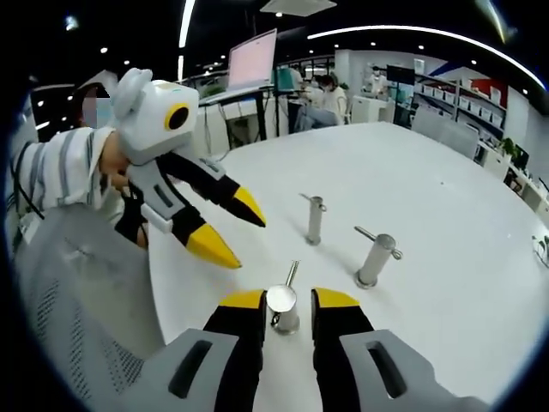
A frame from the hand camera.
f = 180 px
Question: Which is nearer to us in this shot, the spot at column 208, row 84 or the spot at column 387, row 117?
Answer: spot at column 387, row 117

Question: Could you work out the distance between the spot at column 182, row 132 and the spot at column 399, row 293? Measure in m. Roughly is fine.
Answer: 0.27

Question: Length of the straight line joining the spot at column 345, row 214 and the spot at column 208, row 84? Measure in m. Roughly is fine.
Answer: 5.77

